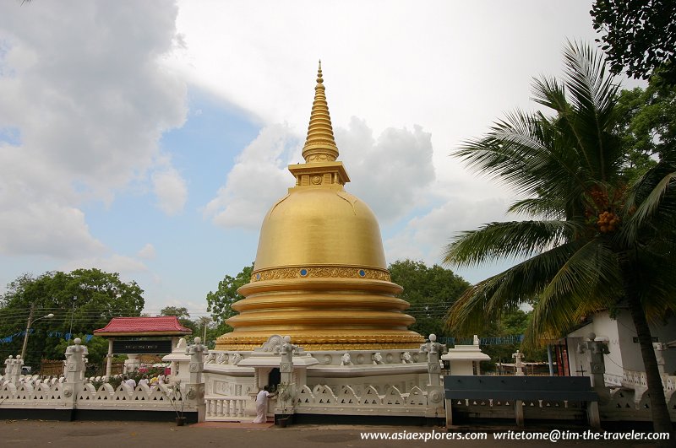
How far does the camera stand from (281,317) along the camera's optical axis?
19.3 meters

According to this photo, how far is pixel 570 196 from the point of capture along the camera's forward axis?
1074cm

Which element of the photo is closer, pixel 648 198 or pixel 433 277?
pixel 648 198

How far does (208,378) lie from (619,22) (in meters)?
17.4

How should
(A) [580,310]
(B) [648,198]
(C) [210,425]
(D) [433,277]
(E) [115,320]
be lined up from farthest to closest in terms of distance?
(D) [433,277] → (E) [115,320] → (C) [210,425] → (A) [580,310] → (B) [648,198]

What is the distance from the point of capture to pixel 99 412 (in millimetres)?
14555

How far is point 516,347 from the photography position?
47.1 meters

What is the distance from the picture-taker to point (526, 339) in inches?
390

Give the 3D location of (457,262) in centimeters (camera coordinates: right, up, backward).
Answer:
(256, -83, -1119)

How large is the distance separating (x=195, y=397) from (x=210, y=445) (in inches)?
132

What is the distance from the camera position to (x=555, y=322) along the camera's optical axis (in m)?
9.86

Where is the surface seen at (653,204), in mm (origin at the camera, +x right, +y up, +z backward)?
(4865, 300, -8055)

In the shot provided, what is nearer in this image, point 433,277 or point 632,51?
point 632,51

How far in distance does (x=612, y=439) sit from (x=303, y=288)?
37.5 ft

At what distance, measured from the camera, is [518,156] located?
36.2 feet

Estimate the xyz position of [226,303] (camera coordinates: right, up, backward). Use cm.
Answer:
(-993, -705, -4634)

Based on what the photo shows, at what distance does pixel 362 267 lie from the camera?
20766 mm

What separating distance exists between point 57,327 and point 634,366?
44745mm

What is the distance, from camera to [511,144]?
1103 cm

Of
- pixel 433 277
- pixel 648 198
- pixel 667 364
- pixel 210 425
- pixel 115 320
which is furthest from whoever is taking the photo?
pixel 433 277

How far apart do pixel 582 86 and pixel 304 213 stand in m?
12.6

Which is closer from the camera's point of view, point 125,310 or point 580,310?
point 580,310

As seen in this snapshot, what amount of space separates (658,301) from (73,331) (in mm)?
47070
